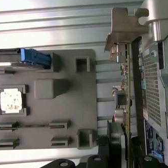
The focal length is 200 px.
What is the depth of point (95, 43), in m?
0.42
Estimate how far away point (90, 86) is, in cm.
42.3
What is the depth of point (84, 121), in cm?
42.5
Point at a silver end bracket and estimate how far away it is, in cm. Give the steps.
Location: (123, 25)
Opposite edges: (111, 29), (148, 29)
Size in the image = 148 − 111 = 37 px
Actual size ≈ 2.5 cm
Depth = focal length × actual size / size in the image = 200 × 2.5 / 37 = 13.5 cm
